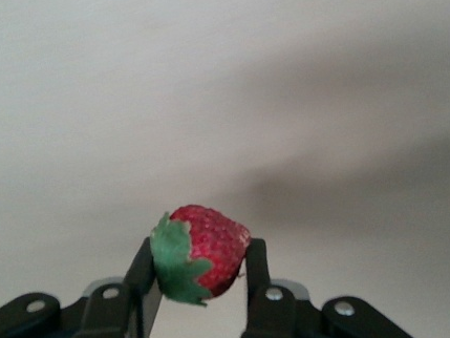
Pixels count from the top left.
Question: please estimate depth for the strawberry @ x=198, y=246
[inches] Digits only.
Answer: 5.3

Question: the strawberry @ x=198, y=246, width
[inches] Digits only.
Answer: 1.3

